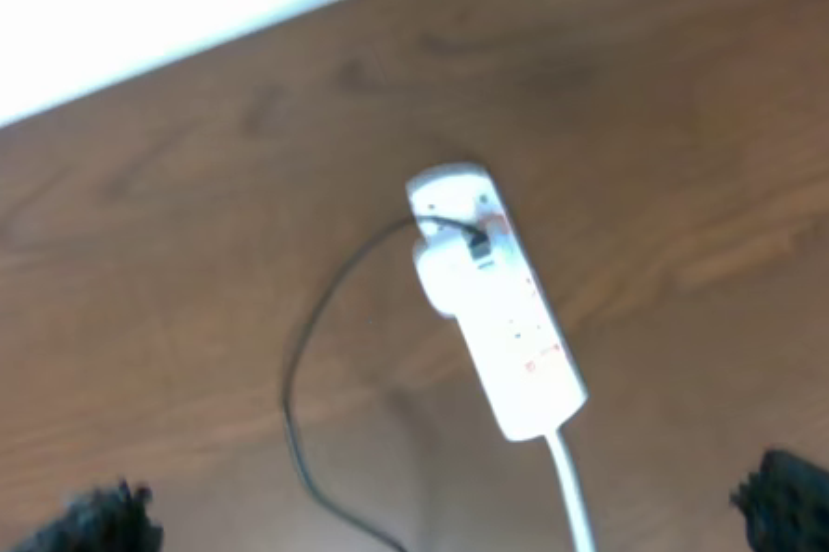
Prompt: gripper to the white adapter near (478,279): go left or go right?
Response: Horizontally, the white adapter near (478,279) is offset from the gripper to the right.

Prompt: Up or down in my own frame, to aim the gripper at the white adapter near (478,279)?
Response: For pointing at the white adapter near (478,279), the required vertical shift in the gripper frame is down.

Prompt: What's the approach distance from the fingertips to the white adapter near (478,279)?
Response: For the fingertips to be even with the white adapter near (478,279), the arm must advance 0.320 m.

